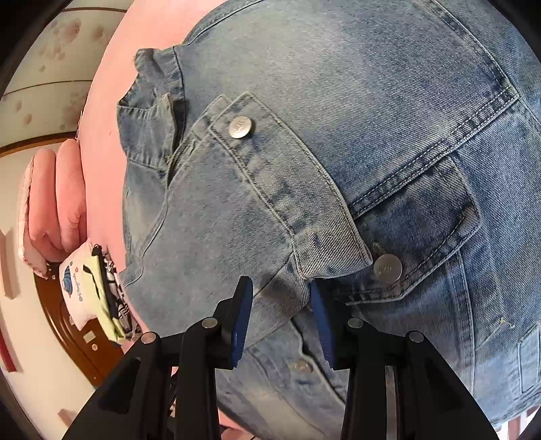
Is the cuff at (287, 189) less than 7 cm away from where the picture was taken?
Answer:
nope
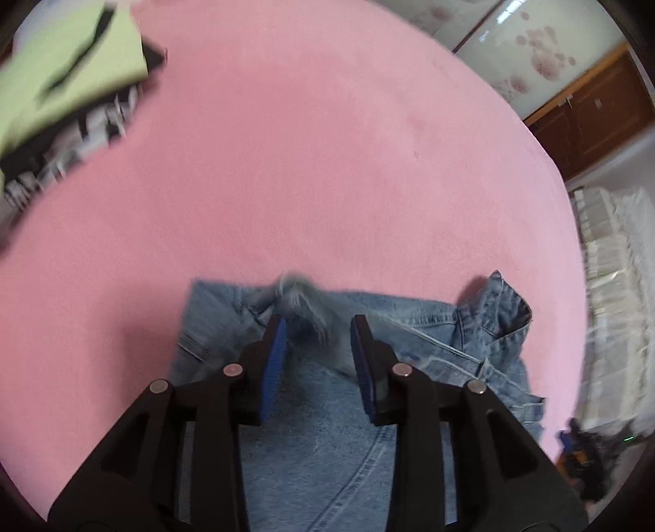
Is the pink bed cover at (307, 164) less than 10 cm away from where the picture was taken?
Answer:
nope
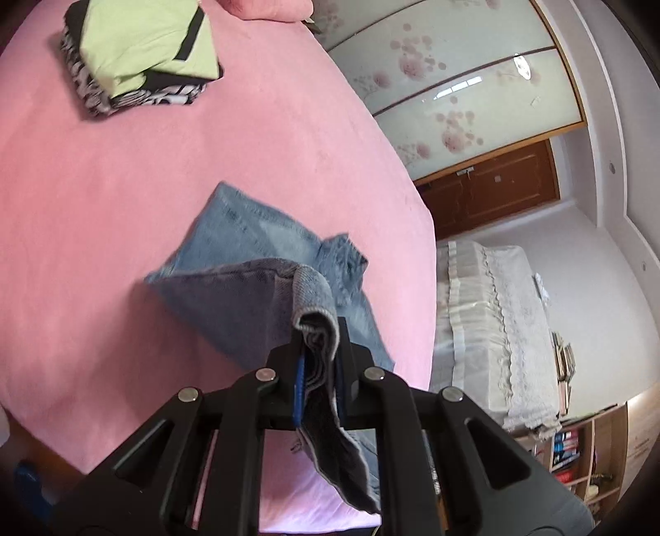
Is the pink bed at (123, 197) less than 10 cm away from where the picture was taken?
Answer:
nope
